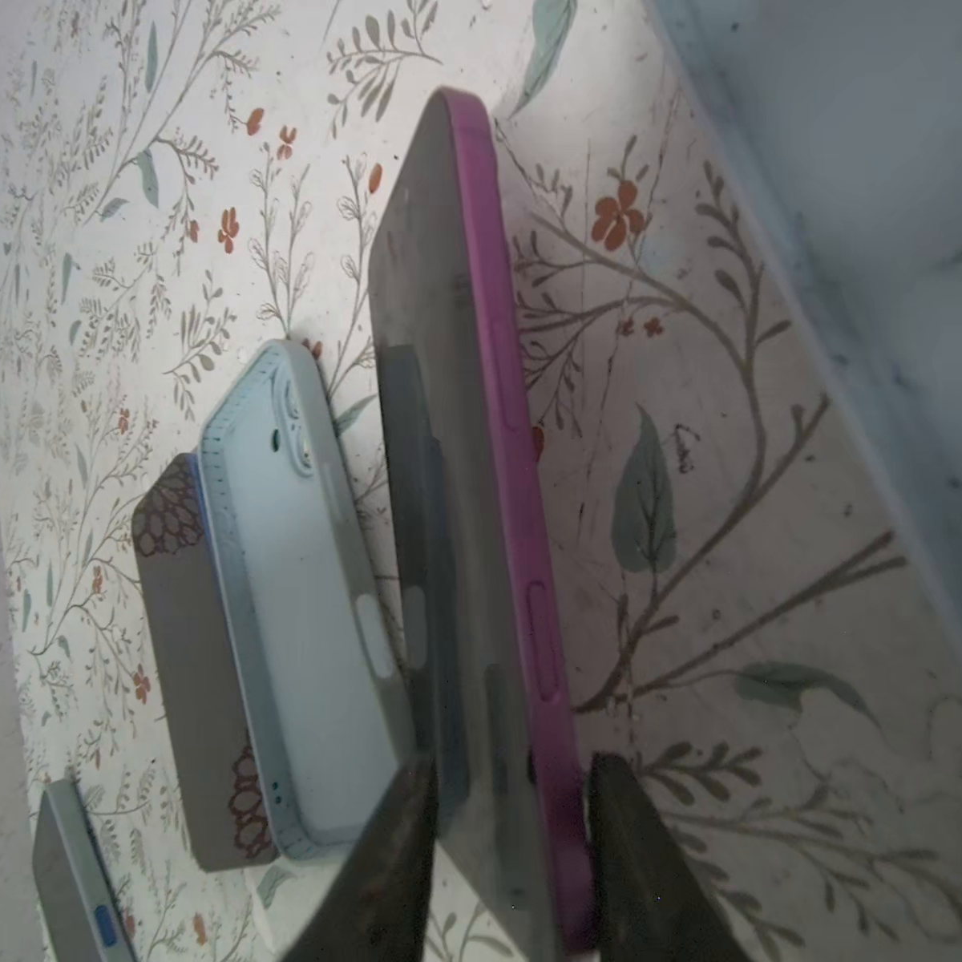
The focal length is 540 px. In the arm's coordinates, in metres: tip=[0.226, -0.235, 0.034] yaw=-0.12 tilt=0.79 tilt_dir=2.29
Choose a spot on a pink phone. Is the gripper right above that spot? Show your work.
Pink phone: at (517, 779)
Spot straight below the gripper: (506, 788)
Gap right in the picture ≈ 0.008 m
Gap up in the picture ≈ 0.007 m
Picture right, in the arm's axes = (cos(yaw), sin(yaw)) = (cos(-0.12), sin(-0.12)) = (0.993, -0.120)
Picture up, in the arm's axes = (-sin(yaw), cos(yaw)) = (0.120, 0.993)
Move = gap right × picture right + gap up × picture up = 0.008 × (0.993, -0.120) + 0.007 × (0.120, 0.993) = (0.009, 0.006) m
Target = tip + move = (0.226, -0.235) + (0.009, 0.006) = (0.235, -0.229) m
Distance to move = √(0.009² + 0.006²) = 0.011 m
Lined up (within 0.02 m)? 0.011 < 0.02, so yes
